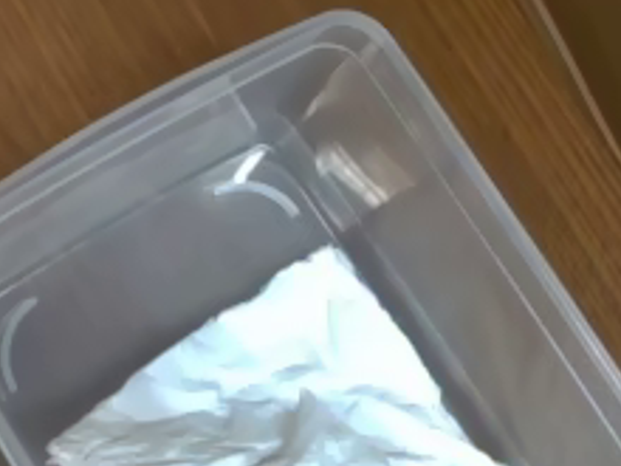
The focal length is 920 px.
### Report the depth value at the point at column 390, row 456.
36.3 cm

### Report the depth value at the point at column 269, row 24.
44.3 cm

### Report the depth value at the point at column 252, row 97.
34.0 cm

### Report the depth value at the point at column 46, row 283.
36.3 cm

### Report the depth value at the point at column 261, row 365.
36.8 cm

